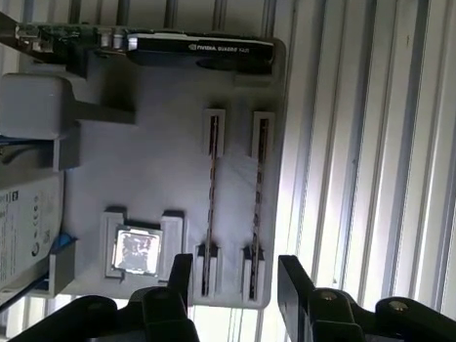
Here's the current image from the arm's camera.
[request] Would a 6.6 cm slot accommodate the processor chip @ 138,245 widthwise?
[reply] yep
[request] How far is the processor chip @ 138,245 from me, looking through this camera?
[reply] I'd estimate 29.9 cm.
